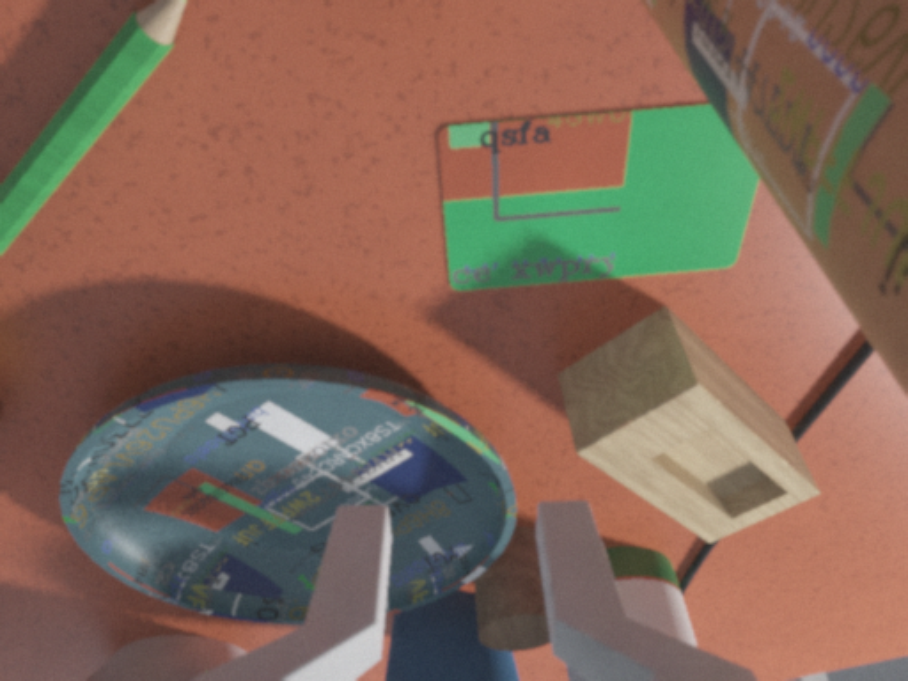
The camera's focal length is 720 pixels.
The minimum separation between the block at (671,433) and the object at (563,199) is 1.4 centimetres.
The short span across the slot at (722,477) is 2.2 centimetres.
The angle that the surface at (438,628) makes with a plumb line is 8 deg.
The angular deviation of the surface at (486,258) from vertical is 90 deg.
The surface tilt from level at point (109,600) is 0 deg.
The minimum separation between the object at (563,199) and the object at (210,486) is 3.4 centimetres.
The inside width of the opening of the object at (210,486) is 15.3 centimetres.
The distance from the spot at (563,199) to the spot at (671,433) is 7.9 centimetres.
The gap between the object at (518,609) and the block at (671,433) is 6.9 centimetres.
